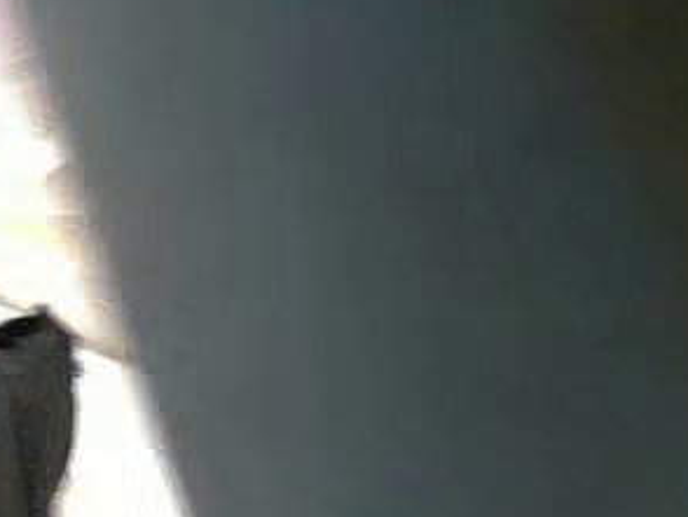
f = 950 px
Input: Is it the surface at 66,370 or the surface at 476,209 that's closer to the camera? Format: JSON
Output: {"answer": "surface at 476,209"}
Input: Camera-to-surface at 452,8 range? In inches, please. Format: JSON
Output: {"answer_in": 1.7}
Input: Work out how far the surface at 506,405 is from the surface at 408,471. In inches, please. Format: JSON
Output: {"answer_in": 0.3}
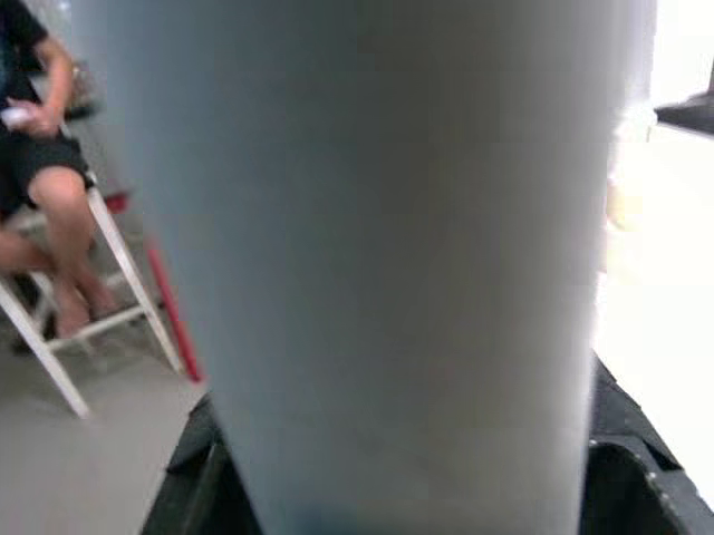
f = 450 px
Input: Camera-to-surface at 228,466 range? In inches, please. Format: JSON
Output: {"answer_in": 2.5}
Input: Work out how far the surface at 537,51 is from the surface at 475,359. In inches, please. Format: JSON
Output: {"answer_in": 1.3}
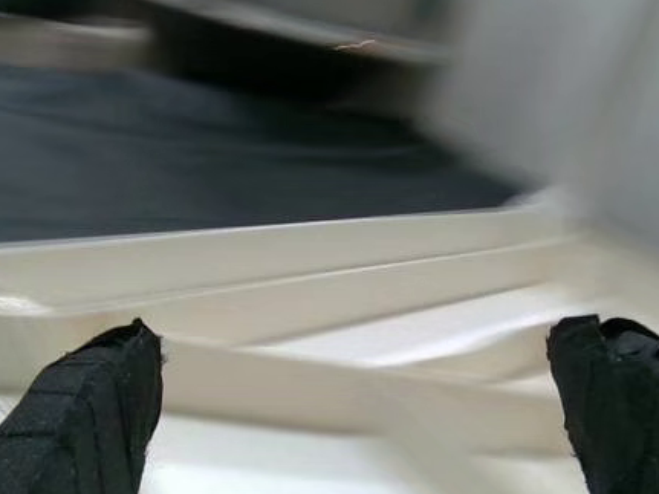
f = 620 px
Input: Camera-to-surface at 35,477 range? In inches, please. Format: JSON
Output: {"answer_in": 2.4}
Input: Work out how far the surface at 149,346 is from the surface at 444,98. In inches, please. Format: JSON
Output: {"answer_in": 32.2}
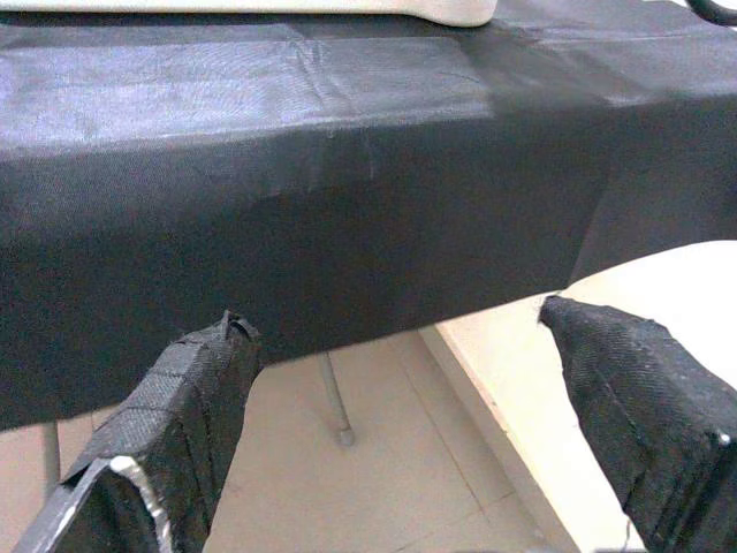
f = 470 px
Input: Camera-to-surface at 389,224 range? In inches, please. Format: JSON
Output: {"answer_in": 8.8}
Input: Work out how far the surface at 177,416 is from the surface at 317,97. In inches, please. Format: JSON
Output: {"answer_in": 6.5}
